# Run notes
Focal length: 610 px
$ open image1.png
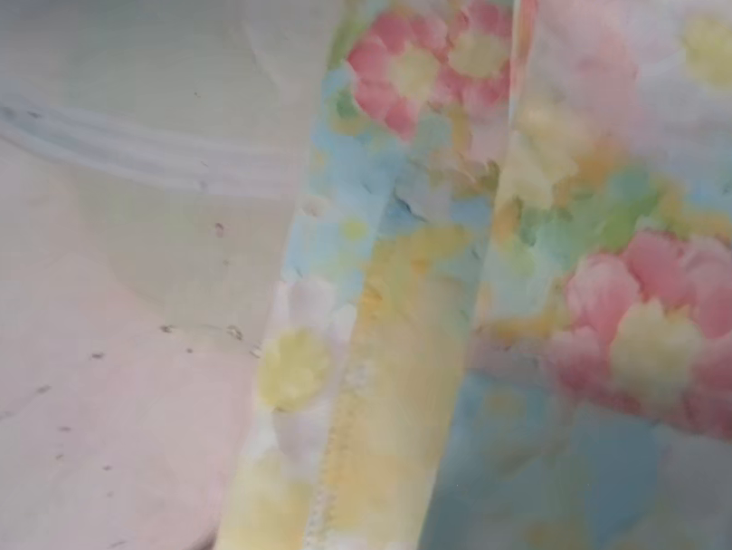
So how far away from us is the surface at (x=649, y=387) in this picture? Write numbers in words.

Fifteen centimetres.

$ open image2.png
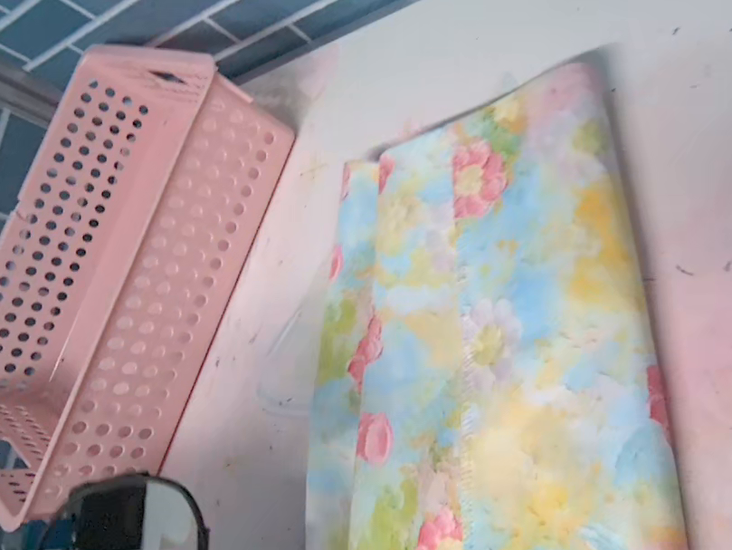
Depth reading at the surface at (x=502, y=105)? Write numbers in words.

Thirty-eight centimetres.

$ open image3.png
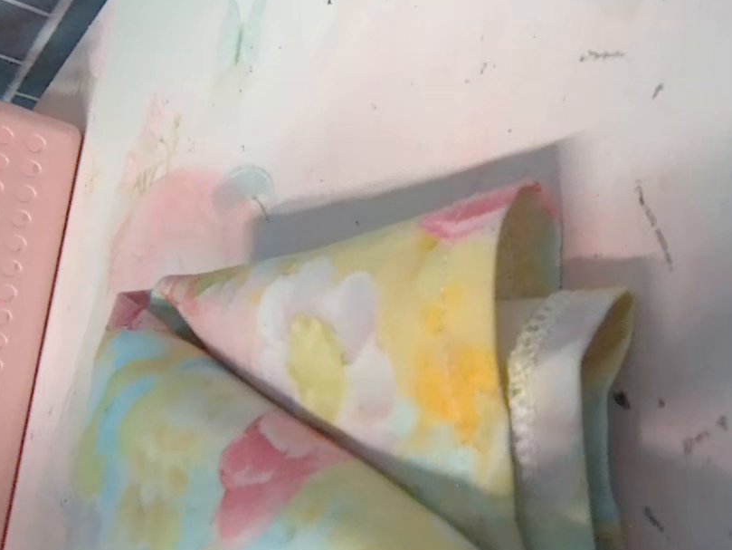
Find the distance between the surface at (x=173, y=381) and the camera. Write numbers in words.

Seventeen centimetres.

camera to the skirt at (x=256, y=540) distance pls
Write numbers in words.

Twelve centimetres.

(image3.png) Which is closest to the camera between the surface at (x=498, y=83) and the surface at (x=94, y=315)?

The surface at (x=498, y=83).

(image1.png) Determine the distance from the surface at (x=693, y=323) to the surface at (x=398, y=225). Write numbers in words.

Ten centimetres.

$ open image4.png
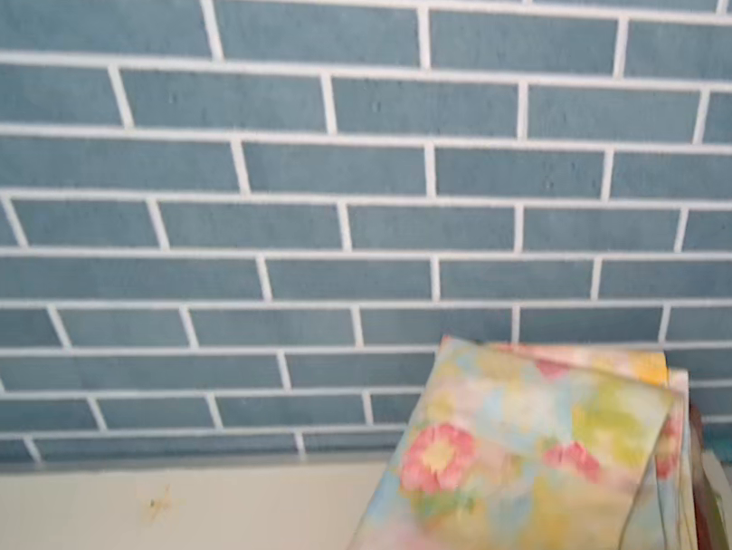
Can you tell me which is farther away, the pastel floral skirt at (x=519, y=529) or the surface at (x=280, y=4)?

The surface at (x=280, y=4).

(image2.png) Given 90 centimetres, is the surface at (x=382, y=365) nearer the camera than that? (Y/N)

Y.

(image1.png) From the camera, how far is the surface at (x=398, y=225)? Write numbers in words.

Twenty centimetres.

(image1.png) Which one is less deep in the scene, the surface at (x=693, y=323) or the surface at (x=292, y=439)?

The surface at (x=693, y=323).

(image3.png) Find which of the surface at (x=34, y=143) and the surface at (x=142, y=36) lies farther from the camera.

The surface at (x=34, y=143).

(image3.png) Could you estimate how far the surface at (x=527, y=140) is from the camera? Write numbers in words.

Thirteen centimetres.

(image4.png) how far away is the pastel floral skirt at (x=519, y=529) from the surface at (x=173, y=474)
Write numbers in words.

Thirty-one centimetres.

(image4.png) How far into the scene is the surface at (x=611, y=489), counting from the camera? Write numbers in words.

Thirty-four centimetres.

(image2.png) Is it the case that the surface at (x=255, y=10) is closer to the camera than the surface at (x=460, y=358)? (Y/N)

N.

